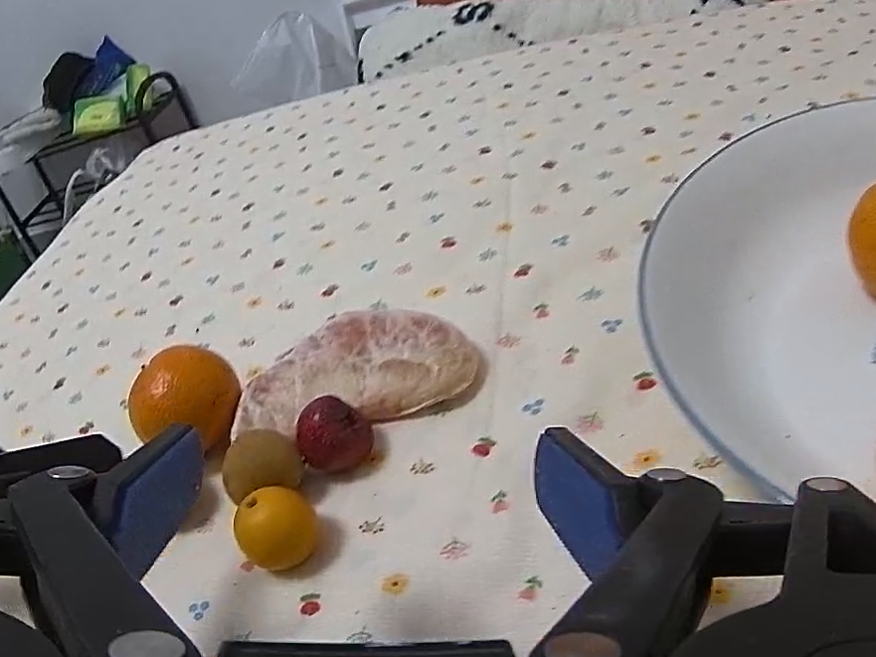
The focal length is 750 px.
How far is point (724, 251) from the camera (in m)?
0.23
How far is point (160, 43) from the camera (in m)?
1.91
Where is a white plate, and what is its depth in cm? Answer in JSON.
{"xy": [724, 241], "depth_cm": 23.1}
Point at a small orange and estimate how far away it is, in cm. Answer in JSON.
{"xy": [276, 528], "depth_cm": 20.6}
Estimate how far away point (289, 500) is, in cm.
21.2
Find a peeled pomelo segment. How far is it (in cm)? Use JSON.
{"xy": [366, 363], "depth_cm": 25.9}
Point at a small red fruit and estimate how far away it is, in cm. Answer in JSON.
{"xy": [334, 432], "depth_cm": 23.2}
